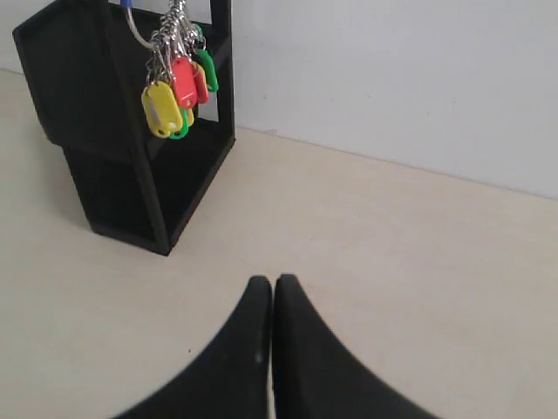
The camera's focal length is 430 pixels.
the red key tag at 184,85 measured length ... 4.4 cm.
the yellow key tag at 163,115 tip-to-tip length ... 4.7 cm.
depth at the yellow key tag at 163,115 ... 38.5 cm.
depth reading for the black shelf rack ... 46.0 cm.
